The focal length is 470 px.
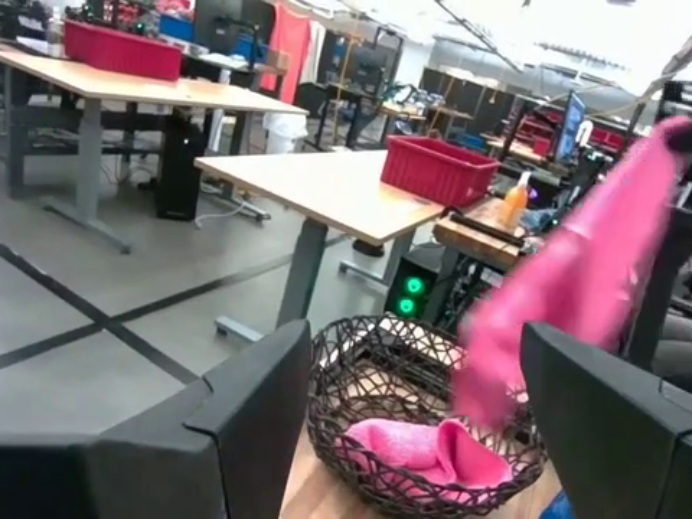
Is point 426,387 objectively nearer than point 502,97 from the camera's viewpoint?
Yes

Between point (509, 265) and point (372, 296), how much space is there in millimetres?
1393

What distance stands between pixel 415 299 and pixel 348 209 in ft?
2.739

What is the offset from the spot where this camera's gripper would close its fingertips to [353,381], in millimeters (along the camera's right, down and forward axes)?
(-6, 160, 581)

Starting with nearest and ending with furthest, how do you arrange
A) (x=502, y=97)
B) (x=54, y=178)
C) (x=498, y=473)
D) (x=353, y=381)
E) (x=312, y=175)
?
1. (x=498, y=473)
2. (x=353, y=381)
3. (x=312, y=175)
4. (x=54, y=178)
5. (x=502, y=97)

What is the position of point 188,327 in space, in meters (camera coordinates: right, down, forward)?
(-0.726, 0.317, 2.208)

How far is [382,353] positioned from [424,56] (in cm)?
487.6

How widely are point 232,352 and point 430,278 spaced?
96.6cm

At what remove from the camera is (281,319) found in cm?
197.5

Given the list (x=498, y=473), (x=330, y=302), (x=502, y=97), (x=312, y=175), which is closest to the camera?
(x=498, y=473)

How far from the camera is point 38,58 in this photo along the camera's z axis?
2596mm

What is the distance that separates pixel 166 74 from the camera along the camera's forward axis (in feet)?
9.930

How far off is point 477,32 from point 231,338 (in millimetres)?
4148

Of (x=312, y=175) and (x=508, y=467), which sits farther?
(x=312, y=175)

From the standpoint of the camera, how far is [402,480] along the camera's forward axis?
47.7 centimetres

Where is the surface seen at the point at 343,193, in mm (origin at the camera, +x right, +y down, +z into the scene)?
(-6, -247, 1768)

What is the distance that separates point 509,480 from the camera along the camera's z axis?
1.531 ft

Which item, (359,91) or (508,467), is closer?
(508,467)

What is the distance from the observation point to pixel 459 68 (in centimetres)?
490.3

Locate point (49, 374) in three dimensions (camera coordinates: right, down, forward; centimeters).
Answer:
(-106.4, 41.3, 174.3)

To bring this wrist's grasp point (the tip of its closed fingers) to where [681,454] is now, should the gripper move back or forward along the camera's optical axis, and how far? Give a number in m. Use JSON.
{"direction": "back", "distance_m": 0.053}

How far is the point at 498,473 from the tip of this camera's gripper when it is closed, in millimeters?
465

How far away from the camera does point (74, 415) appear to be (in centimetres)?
160.1

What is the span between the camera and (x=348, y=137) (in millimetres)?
5298

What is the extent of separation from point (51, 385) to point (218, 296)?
0.943 meters

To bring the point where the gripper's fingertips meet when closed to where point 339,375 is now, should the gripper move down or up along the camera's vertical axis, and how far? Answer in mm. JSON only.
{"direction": "down", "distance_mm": 149}

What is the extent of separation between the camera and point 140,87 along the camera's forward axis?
8.699 feet
